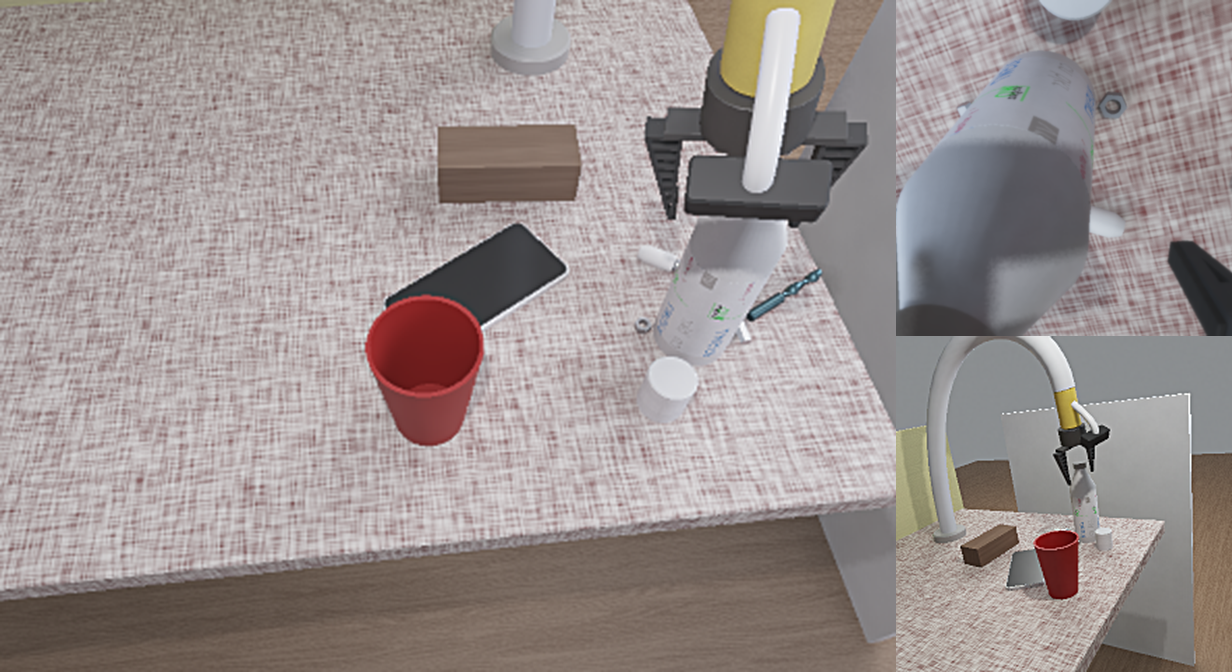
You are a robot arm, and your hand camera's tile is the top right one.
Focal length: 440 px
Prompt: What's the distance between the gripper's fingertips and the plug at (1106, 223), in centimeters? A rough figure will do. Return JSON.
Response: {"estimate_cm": 17}

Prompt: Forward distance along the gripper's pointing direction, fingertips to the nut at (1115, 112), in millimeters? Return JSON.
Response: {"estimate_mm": 147}

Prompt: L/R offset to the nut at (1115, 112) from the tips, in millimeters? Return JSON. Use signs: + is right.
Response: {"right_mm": 52}

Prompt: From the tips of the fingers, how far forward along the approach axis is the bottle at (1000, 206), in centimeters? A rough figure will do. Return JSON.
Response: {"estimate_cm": 1}

